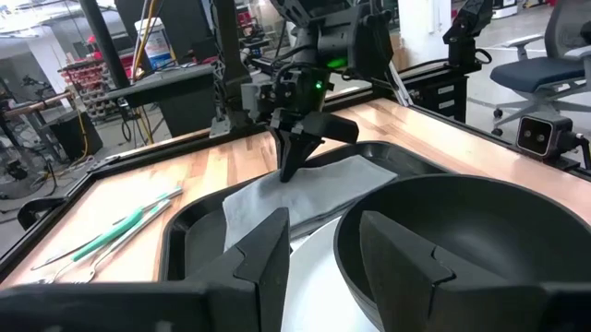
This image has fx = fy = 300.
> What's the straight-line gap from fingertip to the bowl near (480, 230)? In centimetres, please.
19.2cm.
